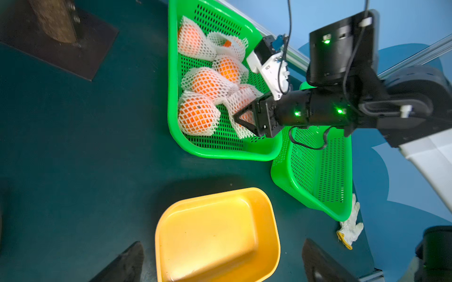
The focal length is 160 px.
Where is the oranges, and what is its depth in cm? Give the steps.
Position in the image: (195, 117)
Opposite edges: (192, 135), (204, 95)
Size in the image = √((204 − 192)² + (135 − 95)²) = 42 px
Physical size ≈ 8.1 cm
Depth = focal length × physical size ÷ size in the image = 160 × 8.1 ÷ 42 = 30.9 cm
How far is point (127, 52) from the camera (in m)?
0.34
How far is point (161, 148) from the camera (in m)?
0.33
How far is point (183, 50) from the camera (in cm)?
38.5
